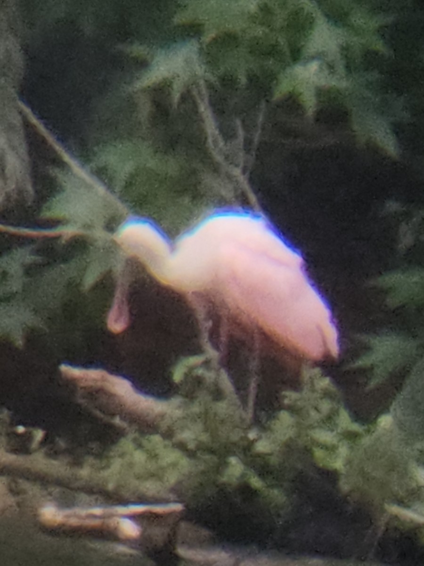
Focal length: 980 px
- the thin branch @ (220, 147) distance from lens: 6.0 feet
- depth of point (335, 367): 6.2 feet
- camera-to-point (162, 220) distance: 6.1 feet
